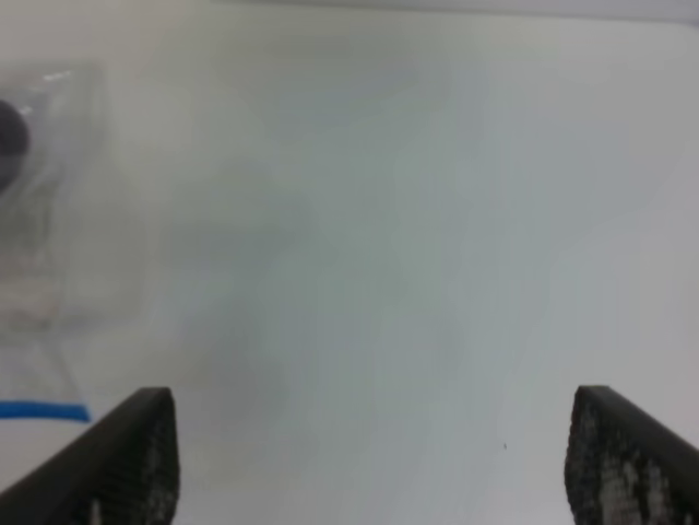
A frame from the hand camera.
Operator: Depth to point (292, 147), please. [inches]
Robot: 15.5
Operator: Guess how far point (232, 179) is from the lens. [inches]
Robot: 15.1
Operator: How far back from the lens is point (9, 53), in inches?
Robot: 15.8
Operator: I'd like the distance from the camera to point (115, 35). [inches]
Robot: 16.1
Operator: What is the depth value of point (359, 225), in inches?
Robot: 15.0
